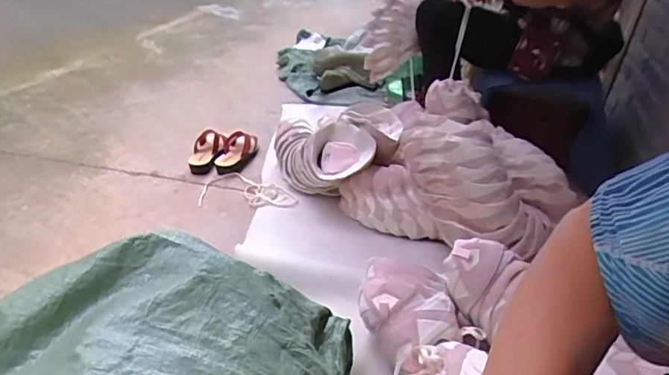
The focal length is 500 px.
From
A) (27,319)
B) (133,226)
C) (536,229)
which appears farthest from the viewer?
(133,226)

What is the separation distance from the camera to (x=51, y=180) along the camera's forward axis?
5.117ft

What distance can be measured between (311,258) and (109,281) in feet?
1.877

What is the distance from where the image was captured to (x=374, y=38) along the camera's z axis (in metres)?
2.067

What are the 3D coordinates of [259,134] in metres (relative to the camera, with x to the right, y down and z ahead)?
(-0.300, -0.212, 2.003)

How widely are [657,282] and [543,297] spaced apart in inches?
2.55

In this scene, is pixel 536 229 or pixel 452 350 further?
pixel 536 229

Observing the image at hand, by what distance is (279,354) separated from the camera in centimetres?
65.6

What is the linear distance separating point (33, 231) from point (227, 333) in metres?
0.947

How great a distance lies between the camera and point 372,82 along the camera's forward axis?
7.291 feet

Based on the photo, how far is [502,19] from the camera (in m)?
1.462

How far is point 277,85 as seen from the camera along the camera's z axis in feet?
8.091

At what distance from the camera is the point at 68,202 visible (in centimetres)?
143.8

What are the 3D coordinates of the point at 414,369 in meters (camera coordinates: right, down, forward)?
(0.131, 0.298, 0.817)

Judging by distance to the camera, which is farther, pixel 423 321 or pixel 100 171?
pixel 100 171

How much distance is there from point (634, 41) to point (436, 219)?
47.64 inches

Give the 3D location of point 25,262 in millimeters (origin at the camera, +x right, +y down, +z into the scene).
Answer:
(-746, 181, 1202)

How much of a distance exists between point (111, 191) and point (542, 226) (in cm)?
121.4

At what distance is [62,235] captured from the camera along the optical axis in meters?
1.300

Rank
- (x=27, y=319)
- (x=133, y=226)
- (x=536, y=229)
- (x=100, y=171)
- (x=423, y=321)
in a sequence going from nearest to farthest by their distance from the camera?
1. (x=27, y=319)
2. (x=423, y=321)
3. (x=536, y=229)
4. (x=133, y=226)
5. (x=100, y=171)

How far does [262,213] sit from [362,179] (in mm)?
290

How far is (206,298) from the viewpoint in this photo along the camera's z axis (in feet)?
2.197

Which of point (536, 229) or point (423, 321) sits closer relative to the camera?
point (423, 321)
